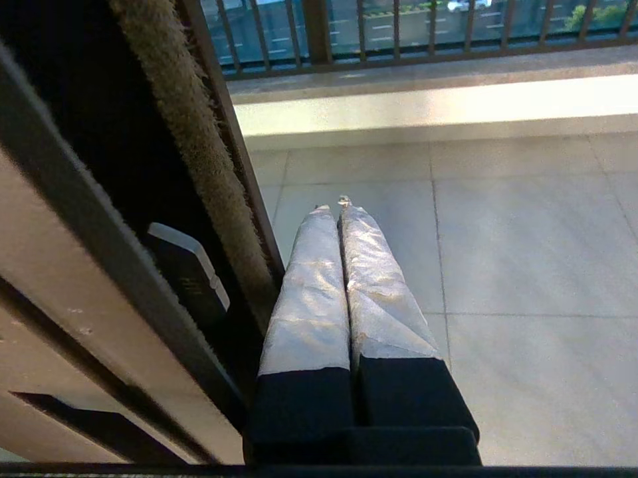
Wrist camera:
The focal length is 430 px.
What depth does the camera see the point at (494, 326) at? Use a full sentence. Judging by eye, the point at (494, 326) is 4.0 feet from the camera.
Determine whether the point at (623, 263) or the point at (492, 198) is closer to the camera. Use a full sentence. Of the point at (623, 263) and the point at (492, 198), the camera is closer to the point at (623, 263).
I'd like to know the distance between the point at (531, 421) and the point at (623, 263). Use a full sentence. distance from the point at (531, 421) to the point at (623, 263) is roughly 1.9 feet
